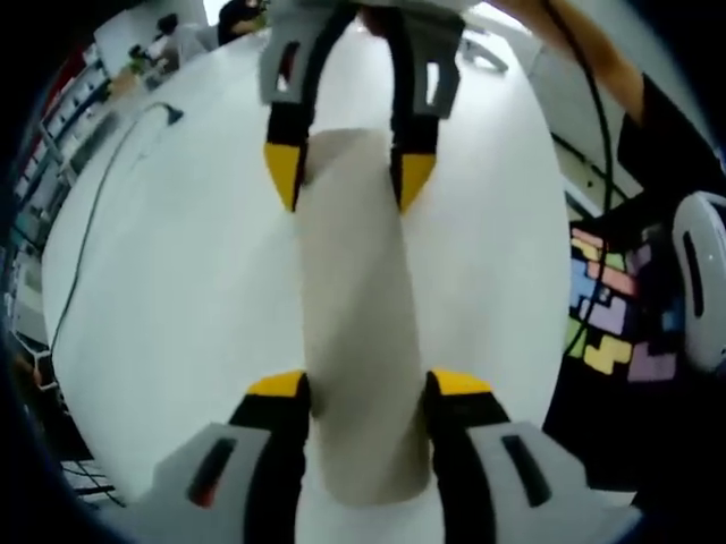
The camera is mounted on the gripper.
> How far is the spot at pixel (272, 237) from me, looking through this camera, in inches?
Approximately 6.4 inches.
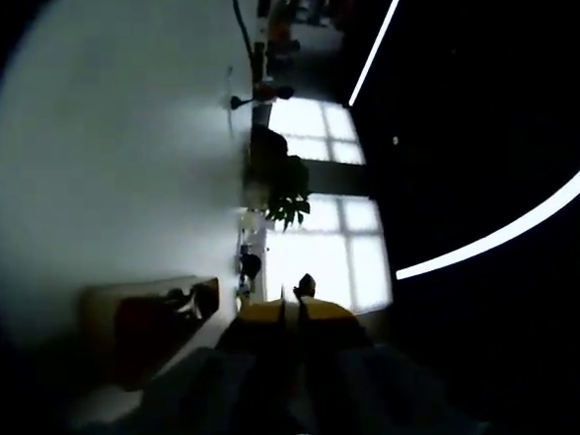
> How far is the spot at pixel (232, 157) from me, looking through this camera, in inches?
Approximately 21.0 inches.
